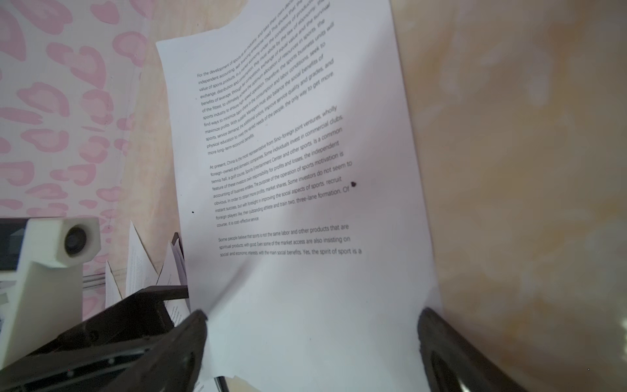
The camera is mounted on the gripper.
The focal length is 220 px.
Which way should the wrist camera pan, right or left, to push the dark bar at pixel (170, 291) out of the image soonest?
Answer:
right
To drag the dark bar at pixel (170, 291) away from the centre of the photo, which way should it be pulled, left or right?
Answer:
left
